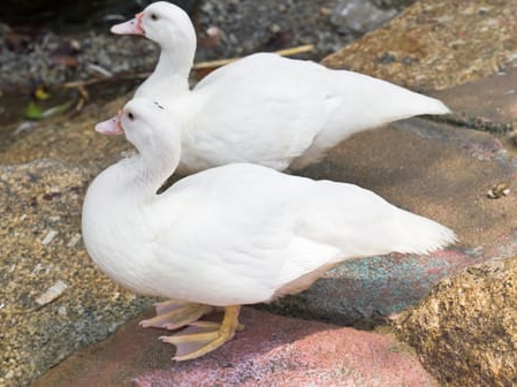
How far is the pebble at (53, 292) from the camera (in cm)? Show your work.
Endpoints: (38, 304), (65, 282)
True span ≈ 11.7 cm
Apparent span = √((65 − 38)² + (304 − 282)²) = 35 px
Focal length ≈ 780 px
Depth = focal length × true span / apparent span = 780 × 11.7 / 35 = 260.7 cm
